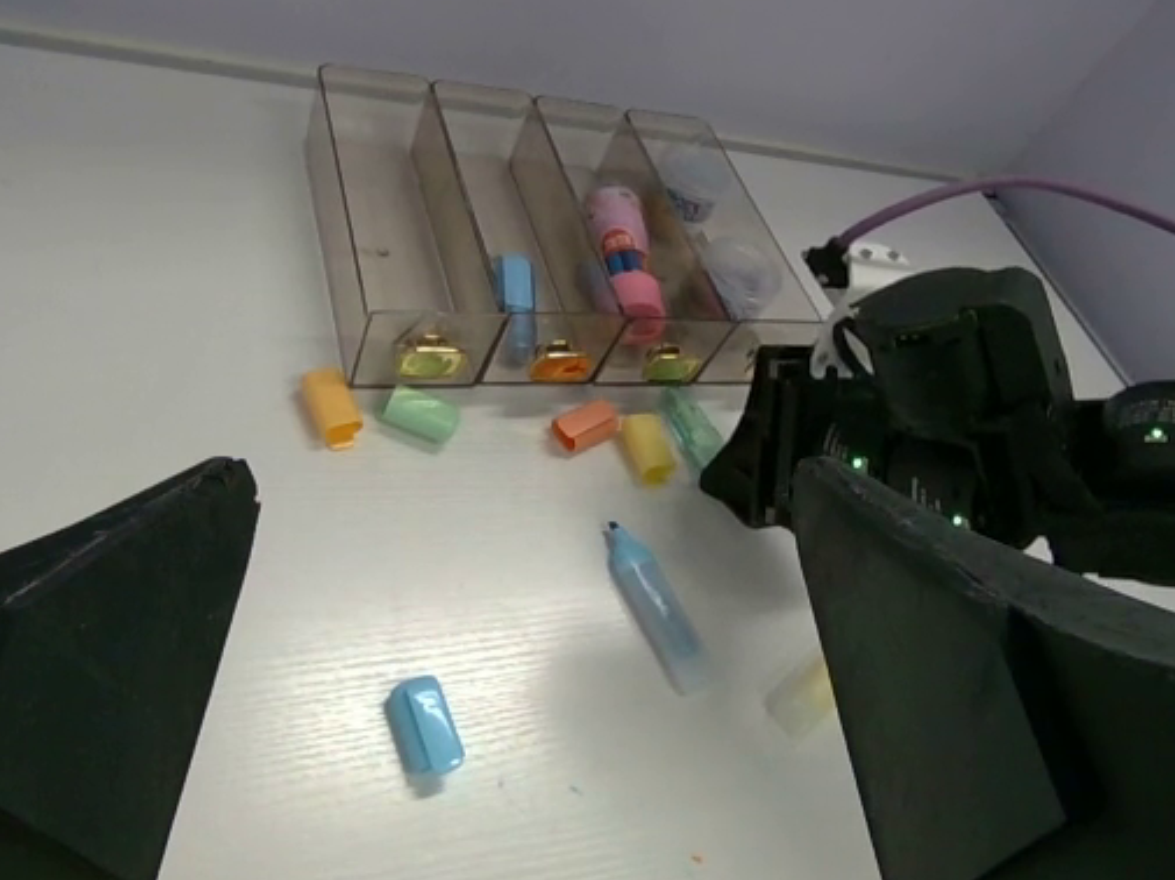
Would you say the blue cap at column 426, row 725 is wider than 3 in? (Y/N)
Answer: N.
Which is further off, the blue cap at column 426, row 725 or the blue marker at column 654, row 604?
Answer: My answer is the blue marker.
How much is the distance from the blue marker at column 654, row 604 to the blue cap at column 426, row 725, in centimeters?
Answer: Just about 14.5 cm.
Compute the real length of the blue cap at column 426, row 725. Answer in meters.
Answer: It's about 0.044 m long.
